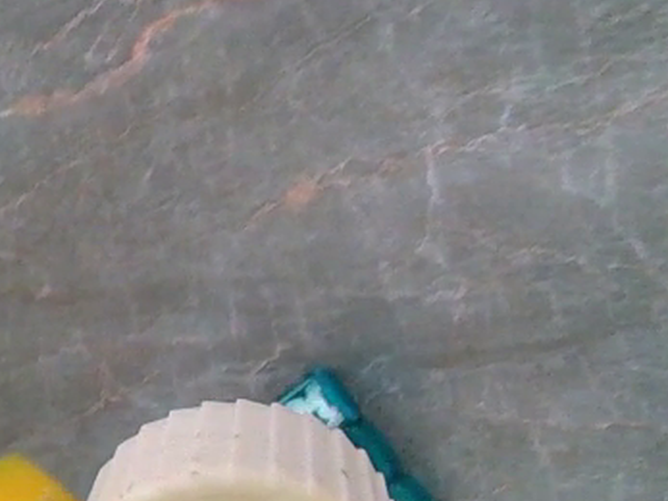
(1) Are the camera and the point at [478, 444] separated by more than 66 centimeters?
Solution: No.
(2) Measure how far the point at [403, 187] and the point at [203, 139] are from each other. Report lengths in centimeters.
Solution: 10.2 centimeters.
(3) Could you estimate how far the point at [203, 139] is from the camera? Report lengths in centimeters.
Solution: 36.3 centimeters.
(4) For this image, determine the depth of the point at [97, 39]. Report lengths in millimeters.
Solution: 381 millimeters.
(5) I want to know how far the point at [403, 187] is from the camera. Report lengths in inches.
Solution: 13.1 inches.
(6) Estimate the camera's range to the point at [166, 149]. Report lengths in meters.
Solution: 0.370 meters.
